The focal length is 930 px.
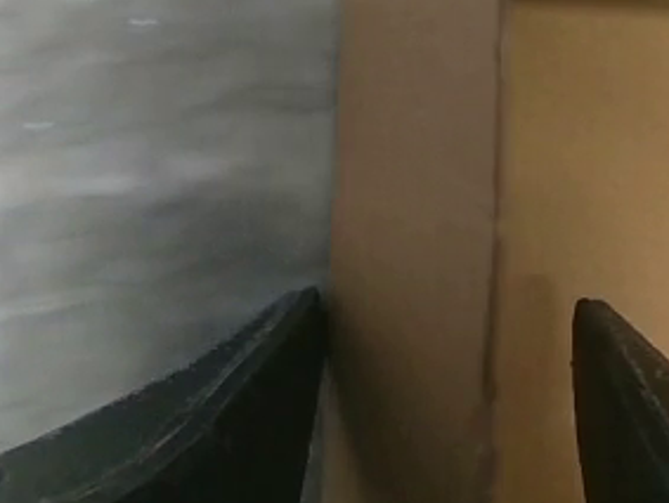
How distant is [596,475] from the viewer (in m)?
0.111

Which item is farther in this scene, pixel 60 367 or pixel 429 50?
pixel 60 367

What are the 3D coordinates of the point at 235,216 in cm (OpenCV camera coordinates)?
(-1.5, -0.6, 14.9)

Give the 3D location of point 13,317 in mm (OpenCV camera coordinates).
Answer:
(-46, 9, 144)

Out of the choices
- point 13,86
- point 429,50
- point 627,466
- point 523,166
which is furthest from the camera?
point 523,166

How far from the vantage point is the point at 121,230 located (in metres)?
0.145

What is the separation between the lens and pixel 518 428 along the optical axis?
0.171m

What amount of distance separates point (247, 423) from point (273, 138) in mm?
53

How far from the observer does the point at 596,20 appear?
0.498 feet

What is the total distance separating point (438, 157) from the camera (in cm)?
10.8

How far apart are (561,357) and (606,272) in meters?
0.018

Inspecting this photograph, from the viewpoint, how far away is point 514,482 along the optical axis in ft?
0.568

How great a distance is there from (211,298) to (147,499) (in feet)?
0.241

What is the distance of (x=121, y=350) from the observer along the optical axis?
0.150 metres

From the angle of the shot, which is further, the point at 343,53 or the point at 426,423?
the point at 343,53

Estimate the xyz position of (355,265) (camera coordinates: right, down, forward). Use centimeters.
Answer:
(0.3, 0.2, 13.9)

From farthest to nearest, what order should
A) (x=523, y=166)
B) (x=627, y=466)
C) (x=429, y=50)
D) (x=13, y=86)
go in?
(x=523, y=166) > (x=13, y=86) > (x=429, y=50) > (x=627, y=466)

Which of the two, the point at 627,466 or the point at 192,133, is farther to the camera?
the point at 192,133

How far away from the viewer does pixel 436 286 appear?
11.1 cm

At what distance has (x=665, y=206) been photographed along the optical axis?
166mm

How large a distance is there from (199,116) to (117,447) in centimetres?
6.7

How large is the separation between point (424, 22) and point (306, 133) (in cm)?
4.2

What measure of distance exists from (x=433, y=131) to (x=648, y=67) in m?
0.067
